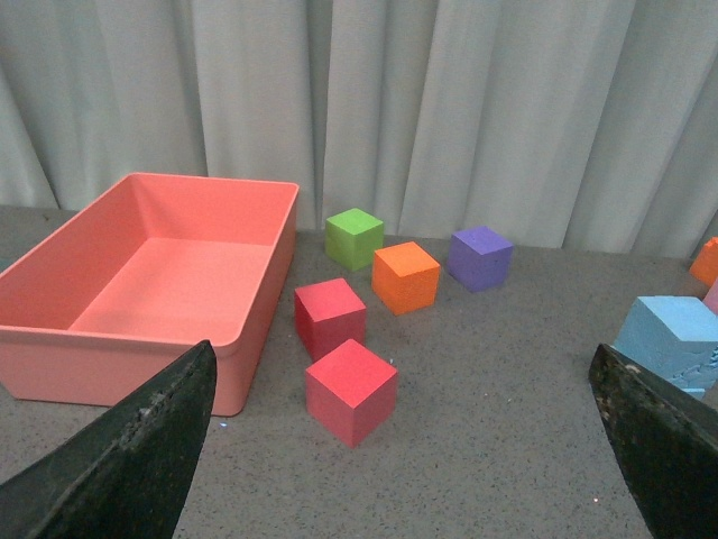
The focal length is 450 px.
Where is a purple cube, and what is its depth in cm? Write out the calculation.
Location: (479, 253)
Endpoints: (449, 254), (508, 264)
Size in pixels = √((508 − 449)² + (264 − 254)²) = 60 px
Actual size ≈ 8.0 cm
Depth = focal length × actual size / size in pixels = 450 × 8.0 / 60 = 60.0 cm
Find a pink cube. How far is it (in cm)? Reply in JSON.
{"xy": [352, 384], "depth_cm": 38.5}
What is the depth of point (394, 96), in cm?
63.0
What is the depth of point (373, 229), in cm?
62.7
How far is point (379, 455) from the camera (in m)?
0.393
